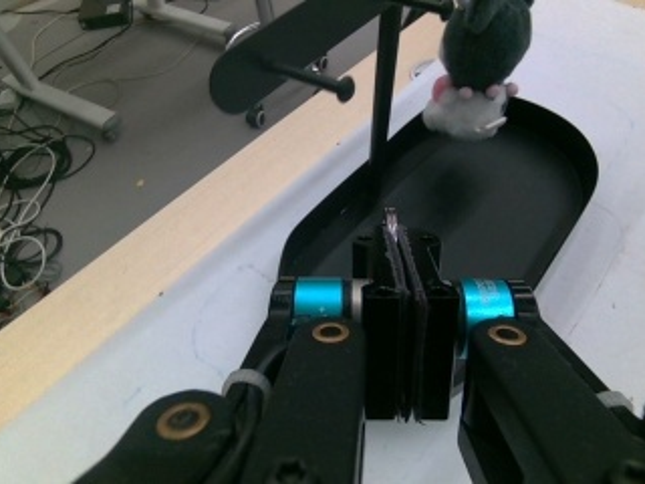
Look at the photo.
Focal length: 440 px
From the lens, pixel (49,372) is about 32 centimetres away.
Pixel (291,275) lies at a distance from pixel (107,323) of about 15 centimetres.
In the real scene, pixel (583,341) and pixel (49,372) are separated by 37 centimetres, point to point.
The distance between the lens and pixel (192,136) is 141 centimetres.
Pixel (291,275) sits 32 centimetres from the camera.
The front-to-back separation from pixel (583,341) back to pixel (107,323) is 6 centimetres.
